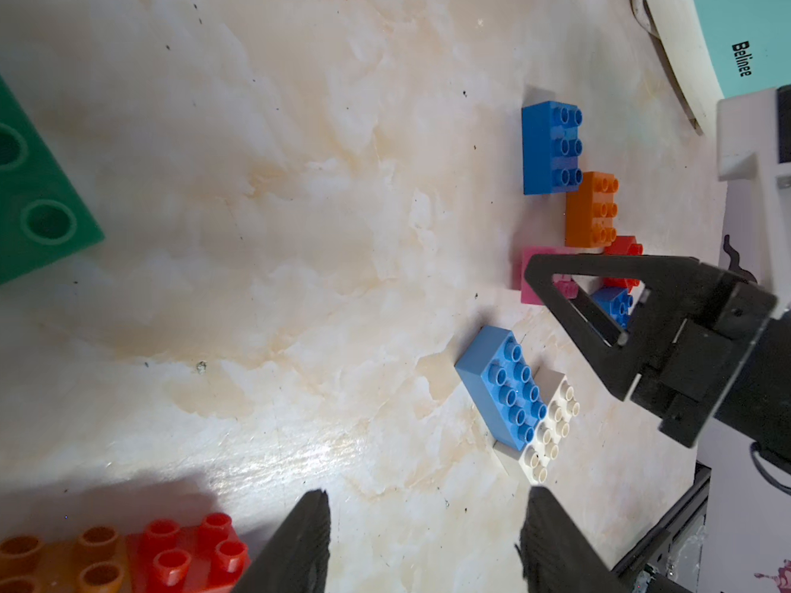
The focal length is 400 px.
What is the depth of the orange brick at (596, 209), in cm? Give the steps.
Physical size: about 3.5 cm
Edge pixels: (566, 208), (616, 211)
Apparent size = sqrt((616 - 566)^2 + (211 - 208)^2) = 50 px
Depth = focal length * physical size / apparent size = 400 * 3.5 / 50 = 28.0 cm
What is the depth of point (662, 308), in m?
0.178
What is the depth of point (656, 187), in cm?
38.9
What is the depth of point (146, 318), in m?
0.119
